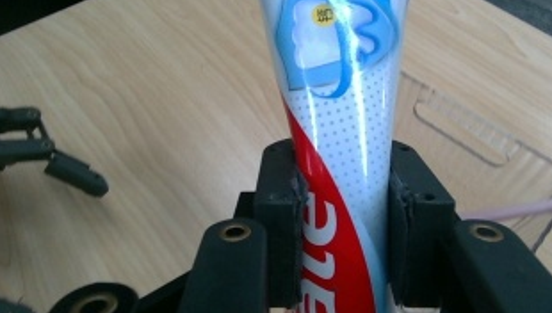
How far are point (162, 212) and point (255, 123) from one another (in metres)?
0.104

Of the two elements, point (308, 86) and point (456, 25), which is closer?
point (308, 86)

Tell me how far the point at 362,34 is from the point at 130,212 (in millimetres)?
264

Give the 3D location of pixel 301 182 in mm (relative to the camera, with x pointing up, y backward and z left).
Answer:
(-5, -83, -6)

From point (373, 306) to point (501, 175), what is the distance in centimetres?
14.3

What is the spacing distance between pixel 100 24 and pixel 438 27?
0.359m

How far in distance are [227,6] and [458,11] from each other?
251mm

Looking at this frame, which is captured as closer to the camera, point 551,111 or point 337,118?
point 337,118

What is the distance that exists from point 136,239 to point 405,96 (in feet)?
0.686

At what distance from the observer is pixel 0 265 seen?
28.4cm

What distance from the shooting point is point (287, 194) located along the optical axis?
0.076 m

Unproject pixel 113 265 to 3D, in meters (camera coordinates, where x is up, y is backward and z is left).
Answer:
(-0.076, -0.276, 0.112)

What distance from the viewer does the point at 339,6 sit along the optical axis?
74 millimetres

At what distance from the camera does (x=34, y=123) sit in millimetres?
260

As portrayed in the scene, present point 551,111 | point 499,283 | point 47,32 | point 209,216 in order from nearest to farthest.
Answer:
point 499,283 < point 209,216 < point 551,111 < point 47,32

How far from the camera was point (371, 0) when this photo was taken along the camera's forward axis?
0.241 feet

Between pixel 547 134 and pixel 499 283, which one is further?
pixel 547 134

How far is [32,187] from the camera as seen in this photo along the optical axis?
1.040 ft

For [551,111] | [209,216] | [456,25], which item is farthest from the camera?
[456,25]

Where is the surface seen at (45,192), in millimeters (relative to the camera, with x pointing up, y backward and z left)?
(-28, -313, 179)

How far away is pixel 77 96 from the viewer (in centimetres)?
36.8

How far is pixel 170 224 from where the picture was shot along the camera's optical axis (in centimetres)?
29.0

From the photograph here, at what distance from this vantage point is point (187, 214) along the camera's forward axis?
29.3 cm
